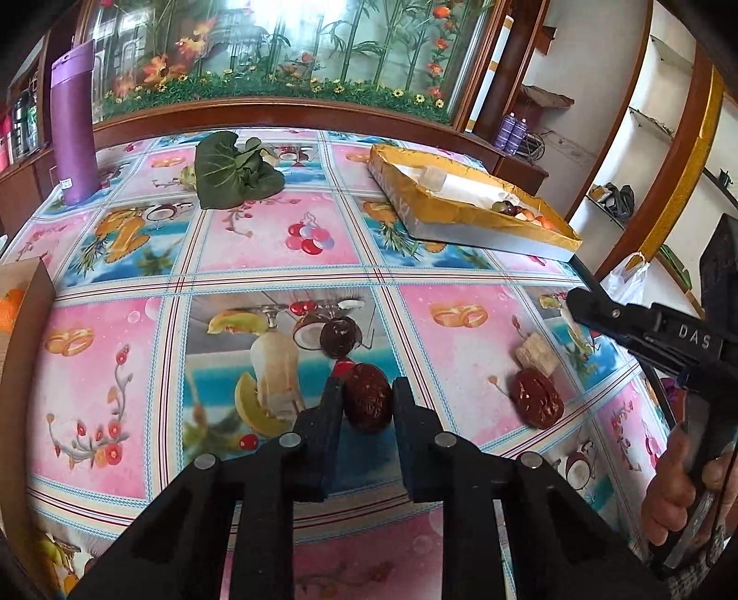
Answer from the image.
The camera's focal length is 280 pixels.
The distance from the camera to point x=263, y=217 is 234 mm.
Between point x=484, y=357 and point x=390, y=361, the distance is 72 mm.
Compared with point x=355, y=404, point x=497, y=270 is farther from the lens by 152 mm.
